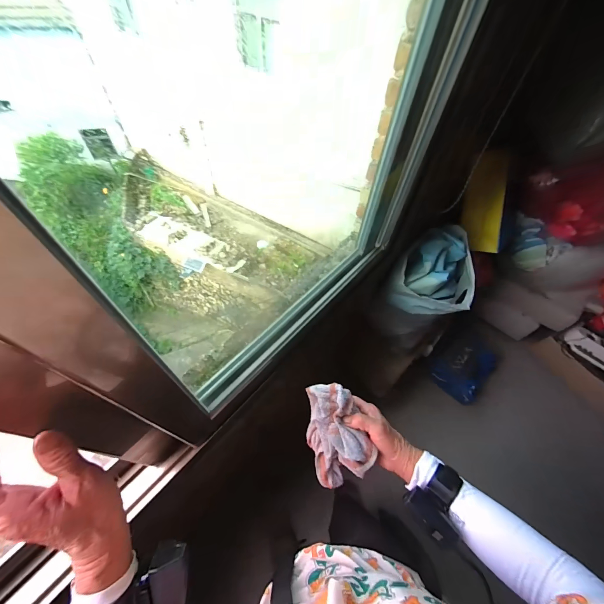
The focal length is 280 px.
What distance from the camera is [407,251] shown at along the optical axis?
2.827 feet

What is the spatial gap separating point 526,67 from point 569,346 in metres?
1.291

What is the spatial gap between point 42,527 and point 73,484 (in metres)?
0.030

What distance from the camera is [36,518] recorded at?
212 mm

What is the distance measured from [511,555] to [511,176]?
3.994 ft

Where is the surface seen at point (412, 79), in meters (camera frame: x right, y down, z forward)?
(0.166, -0.333, 0.420)

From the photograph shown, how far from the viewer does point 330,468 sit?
1.507ft

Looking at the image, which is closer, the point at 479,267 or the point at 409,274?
the point at 409,274

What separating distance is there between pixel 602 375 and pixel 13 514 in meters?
1.844

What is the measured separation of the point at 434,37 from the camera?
1.243 ft

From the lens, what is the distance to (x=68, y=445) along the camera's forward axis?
0.761 ft

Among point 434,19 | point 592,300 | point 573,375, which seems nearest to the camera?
point 434,19

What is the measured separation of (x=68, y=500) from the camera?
226mm

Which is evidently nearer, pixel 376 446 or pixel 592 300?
pixel 376 446

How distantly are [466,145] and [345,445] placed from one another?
700 millimetres

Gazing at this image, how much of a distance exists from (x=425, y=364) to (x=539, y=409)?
73.0 centimetres

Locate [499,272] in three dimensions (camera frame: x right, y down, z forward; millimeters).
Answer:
(916, -136, 1298)

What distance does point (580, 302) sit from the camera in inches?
47.23

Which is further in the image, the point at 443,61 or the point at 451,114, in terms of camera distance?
the point at 451,114

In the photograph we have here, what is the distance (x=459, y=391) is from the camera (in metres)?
1.352

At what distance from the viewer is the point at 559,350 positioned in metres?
1.332

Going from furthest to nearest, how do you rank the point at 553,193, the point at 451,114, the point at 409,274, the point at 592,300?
1. the point at 592,300
2. the point at 553,193
3. the point at 409,274
4. the point at 451,114

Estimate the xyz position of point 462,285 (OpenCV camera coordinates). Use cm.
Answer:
(51.4, -5.2, 89.7)
